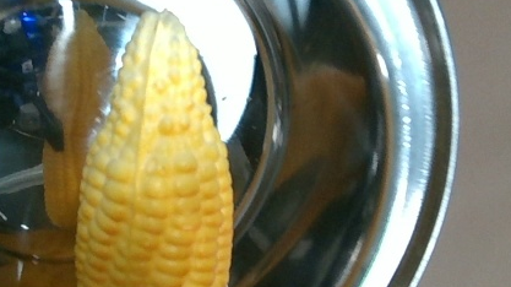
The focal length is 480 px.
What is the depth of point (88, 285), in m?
0.126
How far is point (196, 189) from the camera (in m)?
0.117
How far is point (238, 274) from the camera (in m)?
0.188
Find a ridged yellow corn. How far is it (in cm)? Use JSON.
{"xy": [155, 236], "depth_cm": 11.7}
